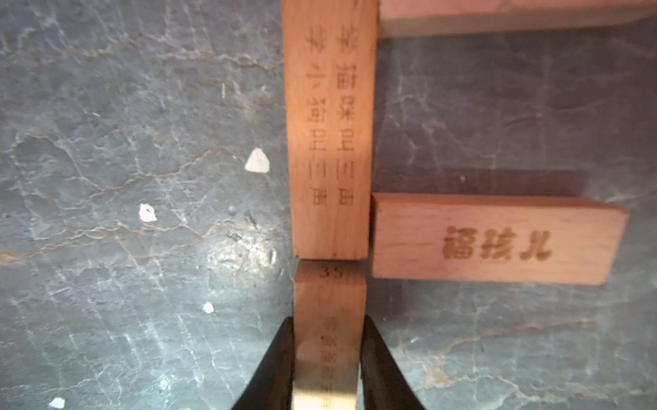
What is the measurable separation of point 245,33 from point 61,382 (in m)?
0.173

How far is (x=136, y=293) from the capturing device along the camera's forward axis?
0.099m

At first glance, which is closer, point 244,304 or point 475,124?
point 475,124

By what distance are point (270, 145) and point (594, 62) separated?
107mm

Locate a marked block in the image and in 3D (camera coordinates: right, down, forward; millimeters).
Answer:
(493, 241), at (53, 12, 73)

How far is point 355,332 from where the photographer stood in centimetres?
8.2

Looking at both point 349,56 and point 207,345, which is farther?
point 207,345

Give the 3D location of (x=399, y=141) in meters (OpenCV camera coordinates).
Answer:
(0.026, -0.019, 0.080)

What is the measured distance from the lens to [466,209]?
0.071m

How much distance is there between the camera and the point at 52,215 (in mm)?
91

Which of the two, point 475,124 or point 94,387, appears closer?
point 475,124

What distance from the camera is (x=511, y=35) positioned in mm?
72

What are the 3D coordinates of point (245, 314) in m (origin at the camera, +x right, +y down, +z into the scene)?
(-0.034, 0.046, 0.100)

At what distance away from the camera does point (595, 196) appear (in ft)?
0.271

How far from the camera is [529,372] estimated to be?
0.102 m

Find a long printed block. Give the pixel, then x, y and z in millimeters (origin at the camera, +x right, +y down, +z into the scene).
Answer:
(331,124), at (2, -20, 66)

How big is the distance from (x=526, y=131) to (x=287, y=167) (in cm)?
8.3

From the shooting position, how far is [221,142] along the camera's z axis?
8.2 cm

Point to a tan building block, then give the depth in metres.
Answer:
[329, 291], 0.078 metres
